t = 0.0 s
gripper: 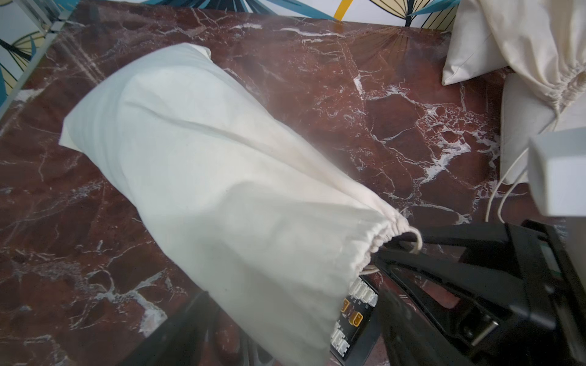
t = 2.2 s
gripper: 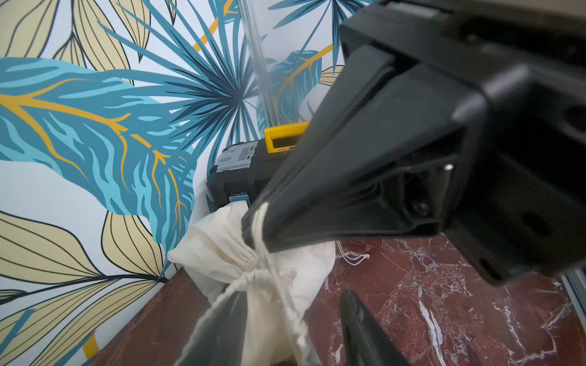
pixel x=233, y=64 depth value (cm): 60.8
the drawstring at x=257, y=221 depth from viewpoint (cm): 7.9
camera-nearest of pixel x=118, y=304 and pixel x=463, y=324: pixel x=463, y=324
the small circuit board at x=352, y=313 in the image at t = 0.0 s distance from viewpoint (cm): 19.0
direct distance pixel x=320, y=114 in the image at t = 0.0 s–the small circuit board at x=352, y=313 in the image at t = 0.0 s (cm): 23.4
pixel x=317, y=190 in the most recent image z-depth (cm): 6.7
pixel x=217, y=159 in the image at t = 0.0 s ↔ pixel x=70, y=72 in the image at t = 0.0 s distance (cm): 32.4
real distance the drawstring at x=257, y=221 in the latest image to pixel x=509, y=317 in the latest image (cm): 47.0
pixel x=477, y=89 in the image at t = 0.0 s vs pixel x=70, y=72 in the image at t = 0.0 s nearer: pixel x=70, y=72 in the image at t = 0.0 s
